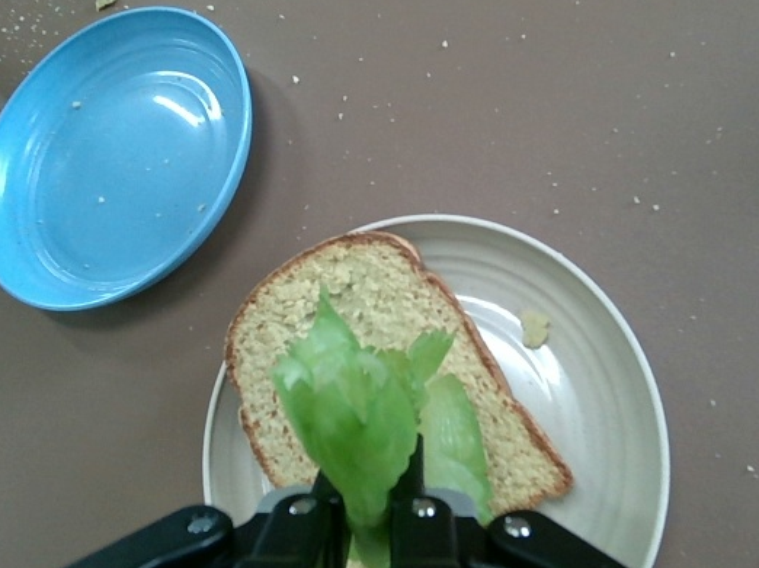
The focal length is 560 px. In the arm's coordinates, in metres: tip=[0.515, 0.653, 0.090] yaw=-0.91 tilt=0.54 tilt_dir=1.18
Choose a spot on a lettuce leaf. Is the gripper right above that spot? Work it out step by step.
Lettuce leaf: pixel (362, 414)
Going straight down, the gripper lands at: (453, 466)
Error right in the image ≈ 0.016 m (as if seen from straight overhead; perspective puts the point's pixel left of the landing spot)
Error up in the image ≈ 0.011 m
Image right, in the arm's axes = (cos(yaw), sin(yaw)) = (cos(-0.91), sin(-0.91)) = (0.614, -0.790)
Image up, in the arm's axes = (-sin(yaw), cos(yaw)) = (0.790, 0.614)
Move = error right × image right + error up × image up = 0.016 × (0.614, -0.790) + 0.011 × (0.790, 0.614) = (0.019, -0.006) m
Goal = tip + move = (0.515, 0.653) + (0.019, -0.006) = (0.534, 0.647) m
Length of the move = √(0.019² + (-0.006)²) = 0.01992 m
Lined up (within 0.02 m)? 0.01992 < 0.02, so yes
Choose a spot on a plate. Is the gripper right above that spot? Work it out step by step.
Plate: pixel (595, 365)
Going straight down, the gripper lands at: (453, 466)
Error right in the image ≈ 0.066 m
Error up in the image ≈ 0.039 m
Image right, in the arm's axes = (cos(yaw), sin(yaw)) = (cos(-0.91), sin(-0.91)) = (0.614, -0.790)
Image up, in the arm's axes = (-sin(yaw), cos(yaw)) = (0.790, 0.614)
Move = error right × image right + error up × image up = 0.066 × (0.614, -0.790) + 0.039 × (0.790, 0.614) = (0.071, -0.028) m
Goal = tip + move = (0.515, 0.653) + (0.071, -0.028) = (0.586, 0.625) m
Length of the move = √(0.071² + (-0.028)²) = 0.076 m
Lined up (within 0.02 m)? 0.076 ≥ 0.02, so no
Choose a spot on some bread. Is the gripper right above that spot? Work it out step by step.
Bread: pixel (371, 294)
Going straight down, the gripper lands at: (453, 466)
Error right in the image ≈ -0.026 m
Error up in the image ≈ 0.072 m
Image right, in the arm's axes = (cos(yaw), sin(yaw)) = (cos(-0.91), sin(-0.91)) = (0.614, -0.790)
Image up, in the arm's axes = (-sin(yaw), cos(yaw)) = (0.790, 0.614)
Move = error right × image right + error up × image up = -0.026 × (0.614, -0.790) + 0.072 × (0.790, 0.614) = (0.041, 0.065) m
Goal = tip + move = (0.515, 0.653) + (0.041, 0.065) = (0.556, 0.718) m
Length of the move = √(0.041² + 0.065²) = 0.077 m
Lined up (within 0.02 m)? 0.077 ≥ 0.02, so no
